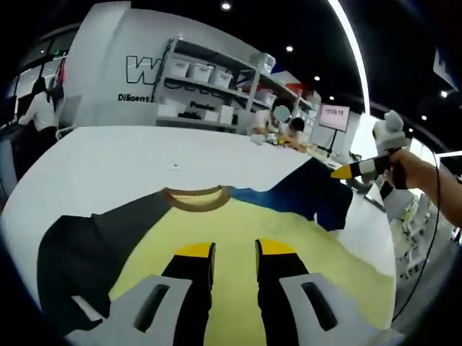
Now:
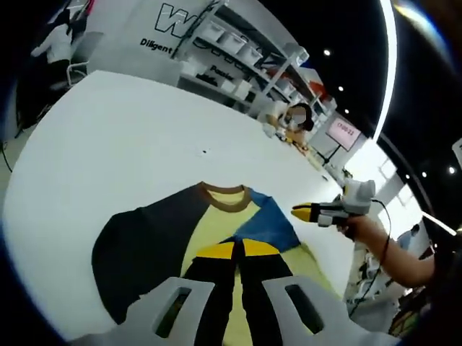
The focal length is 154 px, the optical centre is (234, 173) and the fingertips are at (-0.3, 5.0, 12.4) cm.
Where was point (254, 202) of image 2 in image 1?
[236, 199]
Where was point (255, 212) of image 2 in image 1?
[238, 207]
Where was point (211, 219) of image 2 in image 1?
[175, 220]
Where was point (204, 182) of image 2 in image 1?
[168, 187]
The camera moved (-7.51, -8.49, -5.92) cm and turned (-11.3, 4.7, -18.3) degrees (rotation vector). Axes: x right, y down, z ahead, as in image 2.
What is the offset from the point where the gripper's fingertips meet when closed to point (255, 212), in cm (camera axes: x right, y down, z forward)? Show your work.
Same point in image 1: (238, 207)
Lens distortion: small
With the camera's turn undone = (238, 207) rotated by (11.3, -4.7, 18.3) degrees = (220, 174)
Disparity in y = 174 - 212 = -38 px
Pixels from centre = 174 - 173 = 1 px
Depth = (focal length * move down - pixels from centre * move ahead) / disparity = (154 * (-8.49) - 1 * (-5.92)) / (-38) = (-1307.46 - (-5.92)) / (-38) = -1301.54 / (-38) = 34.3 cm
Right of the camera: about 4.7 cm
Down from the camera: about 9.0 cm
Offset = (right, down, depth) - fingertips = (4.7, 9.0, 34.3) - (-0.3, 5.0, 12.4) = (5.0, 4.0, 21.9) cm
Between the fingers? no
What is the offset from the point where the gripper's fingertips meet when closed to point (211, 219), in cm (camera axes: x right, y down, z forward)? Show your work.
Same point in image 1: (175, 220)
Lens distortion: too large to triangulate
Depth by eye: about 25.5 cm
Right of the camera: about -4.0 cm
Down from the camera: about 8.0 cm
Offset = (right, down, depth) - fingertips = (-4.0, 8.0, 25.5) - (-0.3, 5.0, 12.4) = (-3.7, 3.0, 13.1) cm
Between the fingers? no
